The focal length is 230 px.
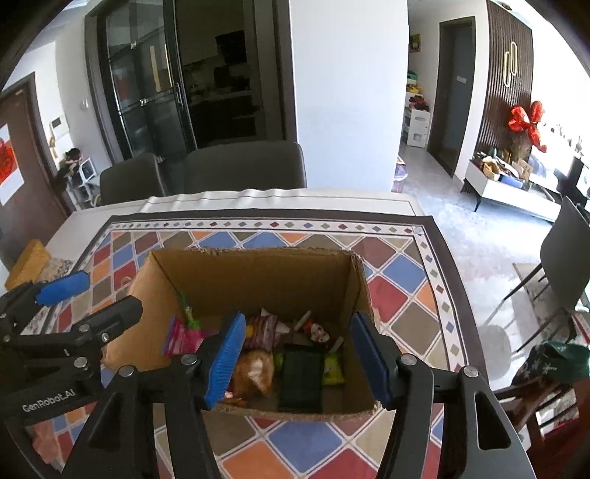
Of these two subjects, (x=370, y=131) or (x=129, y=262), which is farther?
(x=370, y=131)

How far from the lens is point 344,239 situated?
43.9 cm

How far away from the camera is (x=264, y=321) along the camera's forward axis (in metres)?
0.26

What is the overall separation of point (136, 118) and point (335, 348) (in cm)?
193.8

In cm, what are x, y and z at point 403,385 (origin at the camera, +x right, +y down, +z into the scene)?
(3.8, 4.8, 6.6)

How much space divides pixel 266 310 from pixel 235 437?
0.590 ft

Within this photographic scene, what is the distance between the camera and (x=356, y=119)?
1.05 metres

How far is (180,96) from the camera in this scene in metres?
1.05

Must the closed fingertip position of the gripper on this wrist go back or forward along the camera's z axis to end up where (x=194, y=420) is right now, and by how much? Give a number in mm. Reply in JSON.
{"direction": "back", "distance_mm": 81}

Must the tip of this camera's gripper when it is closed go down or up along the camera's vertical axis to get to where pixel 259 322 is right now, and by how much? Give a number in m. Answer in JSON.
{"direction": "down", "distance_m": 0.047}

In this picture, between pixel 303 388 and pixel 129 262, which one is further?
pixel 129 262

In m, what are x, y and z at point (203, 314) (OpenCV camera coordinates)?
(-0.142, 0.091, 0.311)

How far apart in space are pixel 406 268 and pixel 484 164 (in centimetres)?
200.5

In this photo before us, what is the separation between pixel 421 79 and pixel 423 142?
1.09 m

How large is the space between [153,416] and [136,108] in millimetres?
1869

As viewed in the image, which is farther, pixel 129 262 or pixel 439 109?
pixel 439 109

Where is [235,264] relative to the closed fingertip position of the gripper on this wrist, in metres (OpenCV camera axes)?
(-0.067, -0.025, 0.102)

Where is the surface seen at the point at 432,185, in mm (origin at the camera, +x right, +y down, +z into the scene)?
(1405, -716, 2009)

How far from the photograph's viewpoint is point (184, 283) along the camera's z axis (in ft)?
0.86

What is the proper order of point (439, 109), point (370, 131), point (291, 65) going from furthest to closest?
point (439, 109), point (370, 131), point (291, 65)

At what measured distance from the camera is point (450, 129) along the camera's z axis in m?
2.13

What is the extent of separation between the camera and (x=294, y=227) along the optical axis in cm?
47.1

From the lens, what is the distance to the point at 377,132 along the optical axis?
3.553 feet

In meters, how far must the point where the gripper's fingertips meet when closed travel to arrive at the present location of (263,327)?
0.15

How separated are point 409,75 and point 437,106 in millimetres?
888

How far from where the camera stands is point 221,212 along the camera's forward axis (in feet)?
1.72

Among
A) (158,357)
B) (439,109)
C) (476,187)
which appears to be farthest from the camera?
(439,109)
